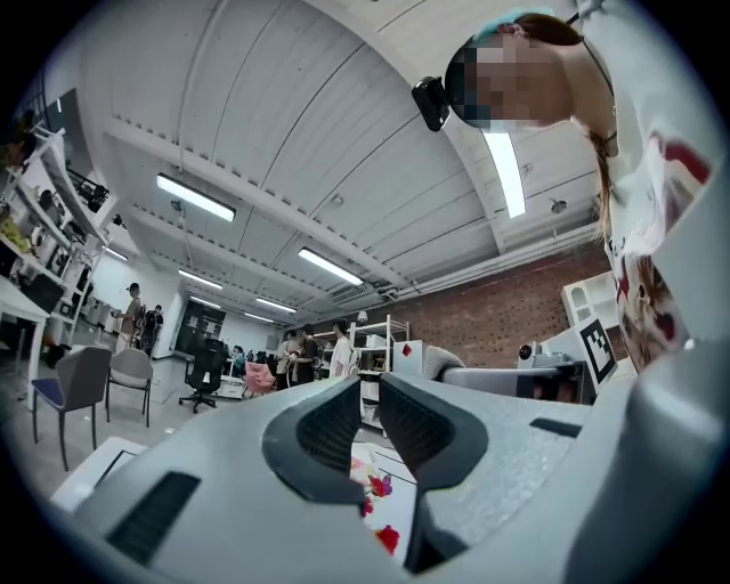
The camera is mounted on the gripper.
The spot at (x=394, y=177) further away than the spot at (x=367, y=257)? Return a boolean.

False

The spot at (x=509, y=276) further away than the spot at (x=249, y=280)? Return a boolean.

False

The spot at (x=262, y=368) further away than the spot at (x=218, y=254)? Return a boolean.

True

